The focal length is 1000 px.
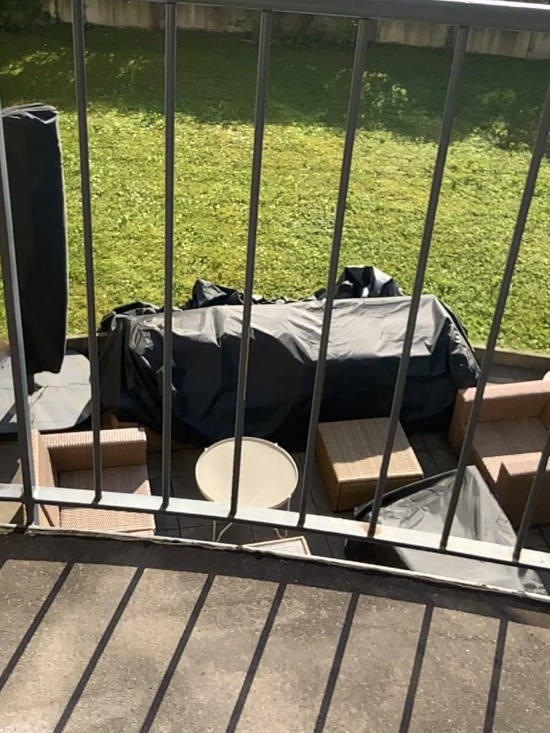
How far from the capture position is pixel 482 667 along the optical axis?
5.61ft

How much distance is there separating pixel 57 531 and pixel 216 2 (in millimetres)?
1005

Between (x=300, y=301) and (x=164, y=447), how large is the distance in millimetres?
373

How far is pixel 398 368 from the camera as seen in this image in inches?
63.1

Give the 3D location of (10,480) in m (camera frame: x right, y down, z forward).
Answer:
(-0.49, 0.21, 1.86)

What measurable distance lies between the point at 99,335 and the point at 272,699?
0.64 metres

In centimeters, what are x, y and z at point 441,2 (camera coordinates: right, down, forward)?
(21, -46, 126)

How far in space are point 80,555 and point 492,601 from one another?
731 mm

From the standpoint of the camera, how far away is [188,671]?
165 centimetres

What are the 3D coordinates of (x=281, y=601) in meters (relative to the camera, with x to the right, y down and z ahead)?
(0.01, 0.41, 1.77)

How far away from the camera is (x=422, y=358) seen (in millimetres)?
1600

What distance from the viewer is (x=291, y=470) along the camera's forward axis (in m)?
1.85

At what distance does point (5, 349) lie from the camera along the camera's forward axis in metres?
1.65

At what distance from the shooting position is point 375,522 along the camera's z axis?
1891 mm

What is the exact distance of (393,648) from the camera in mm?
1723

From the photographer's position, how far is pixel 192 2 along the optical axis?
4.26ft
